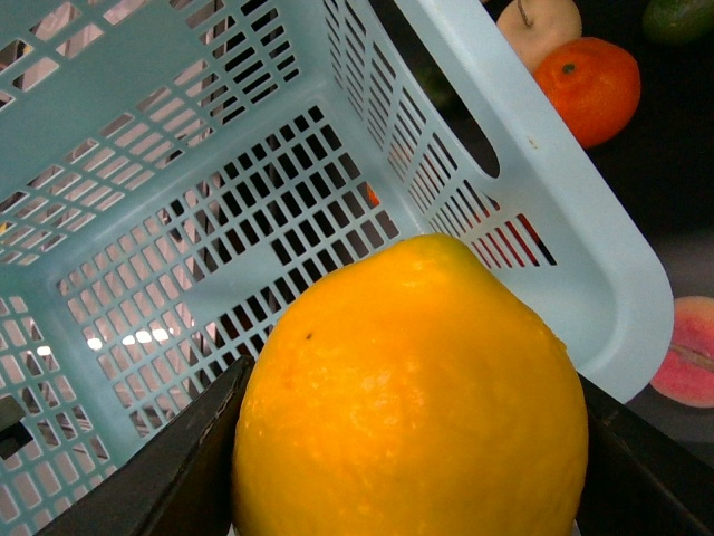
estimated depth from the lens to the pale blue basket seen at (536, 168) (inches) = 5.8
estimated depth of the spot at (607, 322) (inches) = 5.9
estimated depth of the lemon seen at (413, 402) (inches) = 2.5
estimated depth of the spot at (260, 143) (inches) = 13.9
